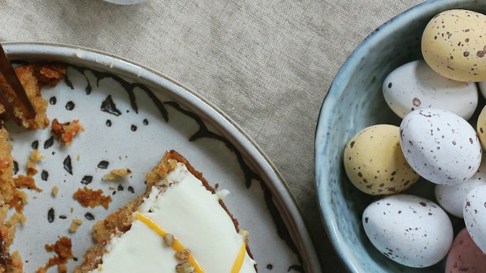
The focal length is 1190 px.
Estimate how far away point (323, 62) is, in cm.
40.2
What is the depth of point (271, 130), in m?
0.40
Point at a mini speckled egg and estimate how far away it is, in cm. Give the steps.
Position in the image: (427, 91)
Edges: (384, 84), (476, 100)
Size in pixels = sqrt((476 - 384)^2 + (100 - 84)^2) = 93 px
Real size: about 2.9 cm
Depth = focal length * real size / size in pixels = 1190 * 2.9 / 93 = 37.1 cm
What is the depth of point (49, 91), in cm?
39.5
